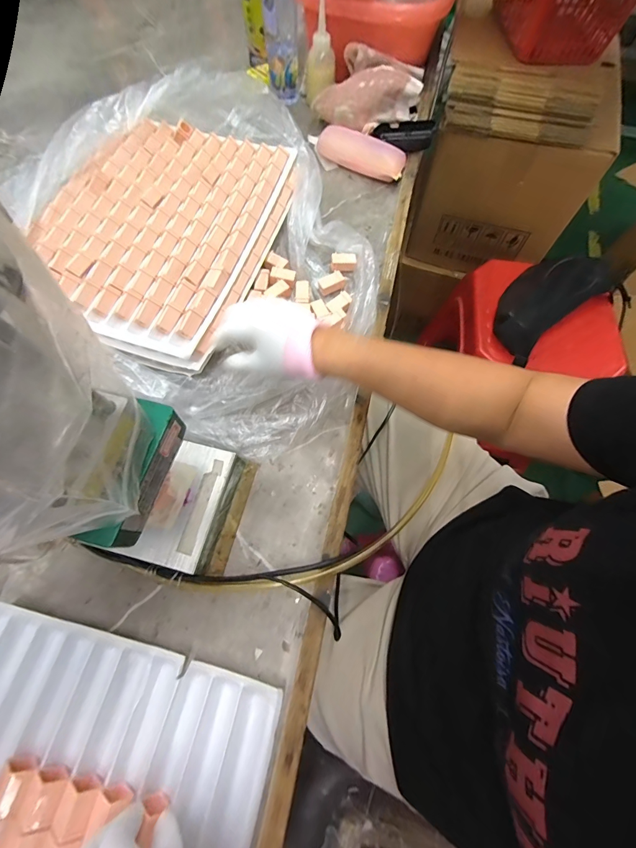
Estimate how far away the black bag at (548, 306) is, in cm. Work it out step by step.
Edges: (493, 333), (613, 272)
True size ≈ 25.6 cm
Size in pixels = √((613 - 493)² + (333 - 272)²) = 135 px
Focal length ≈ 360 px
Distance from the camera = focal length · true size / size in pixels = 360 · 25.6 / 135 = 68.3 cm
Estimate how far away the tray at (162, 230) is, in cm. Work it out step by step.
Edges: (228, 136), (106, 343)
True size ≈ 34.5 cm
Size in pixels = √((228 - 106)² + (343 - 136)²) = 240 px
Distance from the camera = focal length · true size / size in pixels = 360 · 34.5 / 240 = 51.8 cm
